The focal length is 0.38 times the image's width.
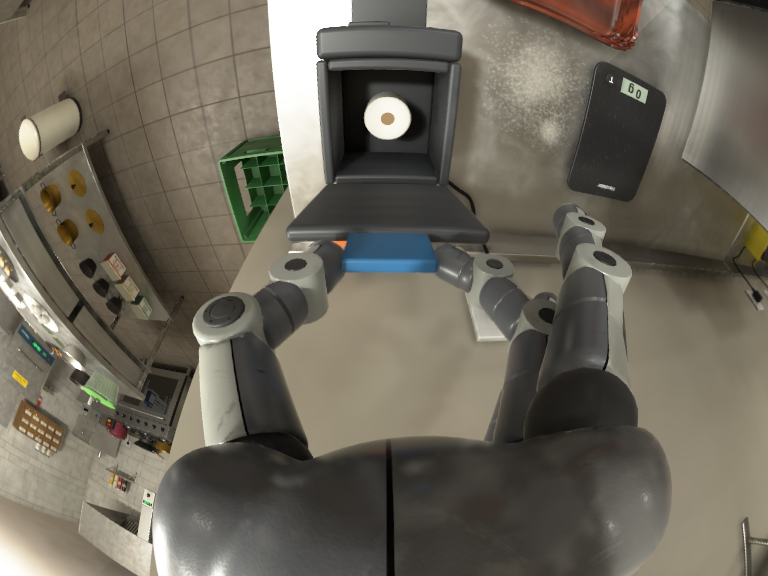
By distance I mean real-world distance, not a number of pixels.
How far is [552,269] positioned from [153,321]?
2.945 m

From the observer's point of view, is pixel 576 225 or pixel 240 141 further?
pixel 240 141

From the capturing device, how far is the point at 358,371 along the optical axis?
303 millimetres

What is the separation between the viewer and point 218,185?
1250mm

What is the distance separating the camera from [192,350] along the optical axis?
2389 millimetres

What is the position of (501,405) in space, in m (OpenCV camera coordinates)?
(0.038, 0.038, 0.083)

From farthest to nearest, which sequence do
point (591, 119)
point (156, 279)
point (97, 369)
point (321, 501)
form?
point (156, 279) > point (97, 369) > point (591, 119) > point (321, 501)

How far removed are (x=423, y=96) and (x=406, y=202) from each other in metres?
0.191

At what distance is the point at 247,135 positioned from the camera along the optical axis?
1085 mm

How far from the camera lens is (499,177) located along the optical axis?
1.301 feet

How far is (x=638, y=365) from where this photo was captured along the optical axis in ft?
0.942

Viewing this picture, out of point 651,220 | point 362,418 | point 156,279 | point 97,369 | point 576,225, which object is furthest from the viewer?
point 156,279

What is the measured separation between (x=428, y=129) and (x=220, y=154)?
1232 millimetres

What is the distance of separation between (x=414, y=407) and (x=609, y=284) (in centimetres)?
24.1

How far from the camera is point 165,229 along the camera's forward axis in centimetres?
141.4

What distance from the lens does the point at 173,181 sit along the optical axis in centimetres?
120.2

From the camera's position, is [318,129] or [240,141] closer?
[318,129]

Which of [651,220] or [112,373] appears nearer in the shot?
[651,220]

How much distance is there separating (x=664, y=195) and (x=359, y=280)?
0.633 m

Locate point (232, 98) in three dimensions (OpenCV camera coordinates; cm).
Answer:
(-65.6, -82.0, 95.1)

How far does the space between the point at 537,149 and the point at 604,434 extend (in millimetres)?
444

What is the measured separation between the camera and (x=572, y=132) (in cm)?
33.0

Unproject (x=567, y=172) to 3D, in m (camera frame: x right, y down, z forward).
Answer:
(0.295, -0.186, 0.378)
